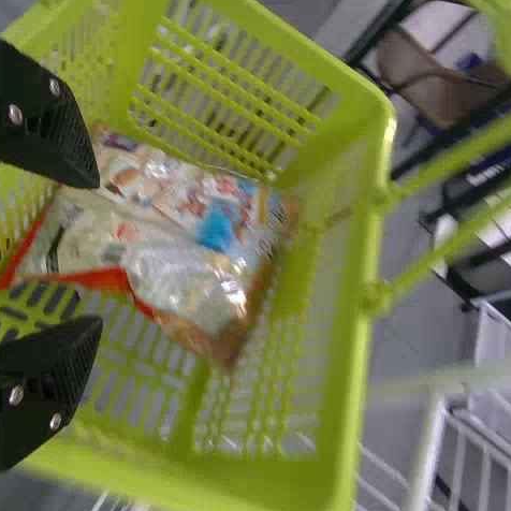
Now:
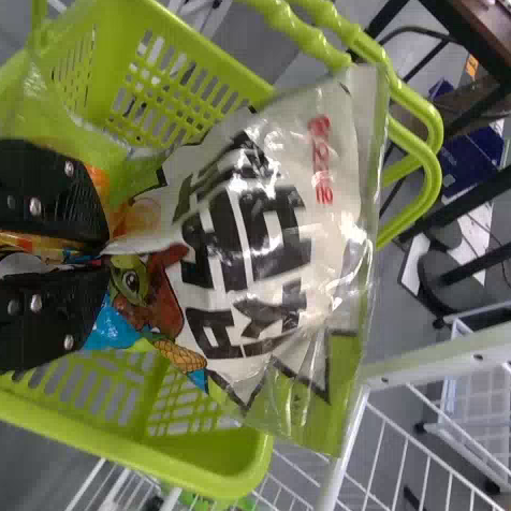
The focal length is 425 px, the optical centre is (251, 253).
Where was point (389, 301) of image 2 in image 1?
[416, 284]
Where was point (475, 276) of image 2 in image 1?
[502, 257]
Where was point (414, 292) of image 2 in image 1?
[442, 276]
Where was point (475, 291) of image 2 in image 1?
[502, 272]
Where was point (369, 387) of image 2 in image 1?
[444, 390]
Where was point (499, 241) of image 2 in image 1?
out of view
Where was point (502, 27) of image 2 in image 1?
out of view
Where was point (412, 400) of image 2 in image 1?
hidden
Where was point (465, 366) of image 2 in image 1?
out of view
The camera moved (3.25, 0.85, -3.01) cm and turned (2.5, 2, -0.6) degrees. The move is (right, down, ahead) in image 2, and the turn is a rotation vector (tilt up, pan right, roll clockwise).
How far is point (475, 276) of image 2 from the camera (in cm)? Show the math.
In image 1: (502, 257)
Lens distortion: small
With the camera's turn undone = (502, 257) rotated by (-2.5, -2, 0.6) degrees = (483, 278)
Disparity in x = 483 - 475 = 8 px, too small to triangulate
Depth by eye: about 227.0 cm
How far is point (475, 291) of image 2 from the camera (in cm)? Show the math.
In image 1: (502, 272)
Lens distortion: small
With the camera's turn undone = (502, 272) rotated by (-2.5, -2, 0.6) degrees = (483, 293)
Disparity in x = 483 - 475 = 8 px, too small to triangulate
Depth by eye: about 209.9 cm
